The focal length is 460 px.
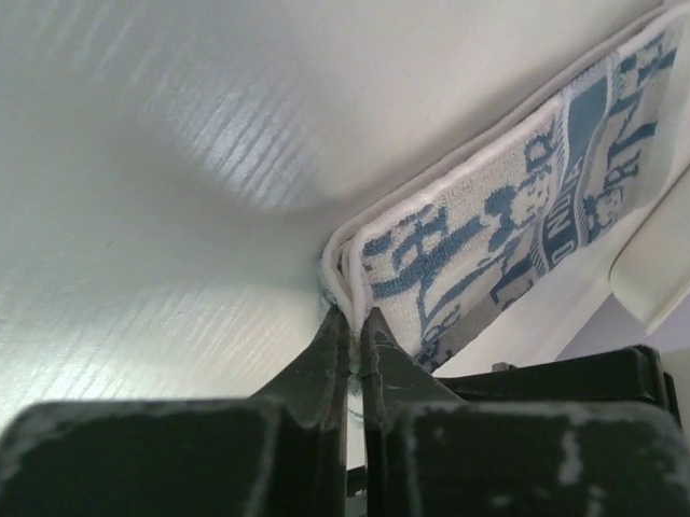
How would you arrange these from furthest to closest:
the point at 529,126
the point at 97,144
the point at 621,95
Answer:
the point at 621,95, the point at 529,126, the point at 97,144

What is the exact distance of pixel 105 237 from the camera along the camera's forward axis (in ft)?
0.32

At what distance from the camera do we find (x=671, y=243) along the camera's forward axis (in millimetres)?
502

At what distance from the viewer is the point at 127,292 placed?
0.357 feet

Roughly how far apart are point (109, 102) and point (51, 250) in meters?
0.03

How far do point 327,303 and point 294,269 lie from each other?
2.5 cm

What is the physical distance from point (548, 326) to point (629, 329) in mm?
313

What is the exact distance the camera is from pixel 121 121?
8.5cm

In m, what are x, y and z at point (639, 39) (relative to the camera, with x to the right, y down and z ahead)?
(0.122, -0.091, 0.186)

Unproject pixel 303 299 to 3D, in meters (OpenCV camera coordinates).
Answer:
(-0.014, 0.014, 0.160)

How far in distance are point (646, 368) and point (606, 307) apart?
643 millimetres

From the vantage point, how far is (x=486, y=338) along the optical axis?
36.1cm

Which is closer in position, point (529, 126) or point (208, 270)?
point (208, 270)

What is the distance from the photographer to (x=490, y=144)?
0.537 ft

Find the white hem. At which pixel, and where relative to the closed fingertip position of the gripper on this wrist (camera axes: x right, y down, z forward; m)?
(347,282), offset (-0.003, -0.011, -0.004)

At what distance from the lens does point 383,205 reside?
15.1cm

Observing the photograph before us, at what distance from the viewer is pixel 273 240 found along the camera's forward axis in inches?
5.17

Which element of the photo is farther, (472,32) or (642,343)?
(642,343)
